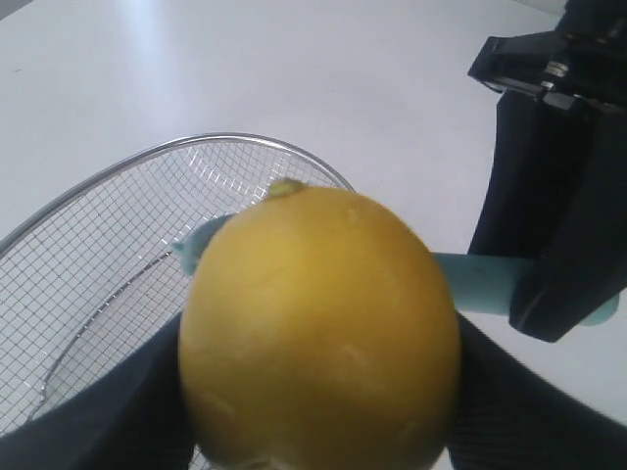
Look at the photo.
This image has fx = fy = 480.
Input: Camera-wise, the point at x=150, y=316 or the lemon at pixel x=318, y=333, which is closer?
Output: the lemon at pixel x=318, y=333
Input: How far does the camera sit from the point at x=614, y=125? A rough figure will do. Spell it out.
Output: five inches
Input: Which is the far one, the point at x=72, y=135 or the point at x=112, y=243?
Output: the point at x=72, y=135
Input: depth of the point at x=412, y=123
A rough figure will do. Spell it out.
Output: eighteen inches
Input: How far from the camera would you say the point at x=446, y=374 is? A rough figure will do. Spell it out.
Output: three inches
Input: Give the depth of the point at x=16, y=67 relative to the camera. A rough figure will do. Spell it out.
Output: eighteen inches
